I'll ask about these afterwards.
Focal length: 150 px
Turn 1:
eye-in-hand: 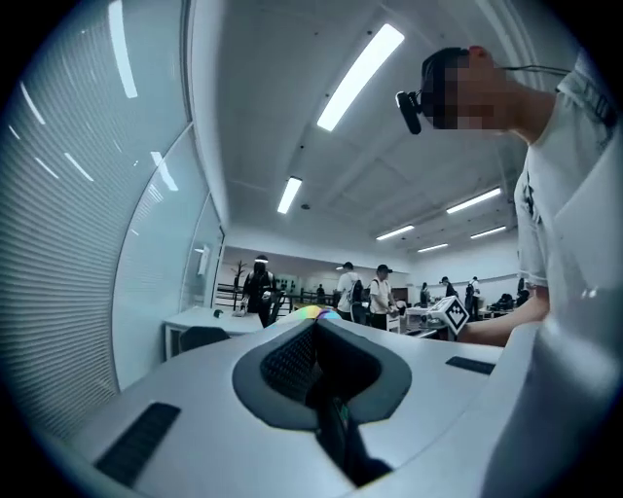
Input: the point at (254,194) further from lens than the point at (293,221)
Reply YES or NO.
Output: NO.
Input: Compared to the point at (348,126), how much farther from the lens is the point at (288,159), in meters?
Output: 0.59
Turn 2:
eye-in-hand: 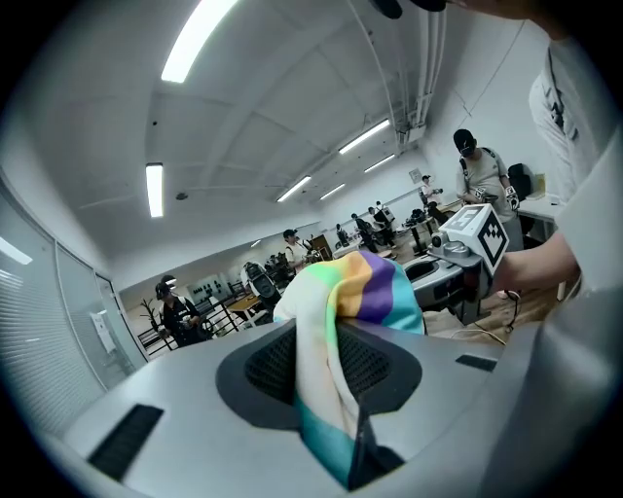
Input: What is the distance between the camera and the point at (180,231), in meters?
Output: 2.74
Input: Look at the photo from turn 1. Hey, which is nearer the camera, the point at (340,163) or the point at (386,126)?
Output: point at (386,126)
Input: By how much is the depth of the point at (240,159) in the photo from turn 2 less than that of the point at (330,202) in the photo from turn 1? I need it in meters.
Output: 1.35
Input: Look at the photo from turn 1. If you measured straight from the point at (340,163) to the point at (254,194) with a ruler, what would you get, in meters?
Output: 2.25
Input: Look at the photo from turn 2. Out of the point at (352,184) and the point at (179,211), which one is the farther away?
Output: point at (352,184)
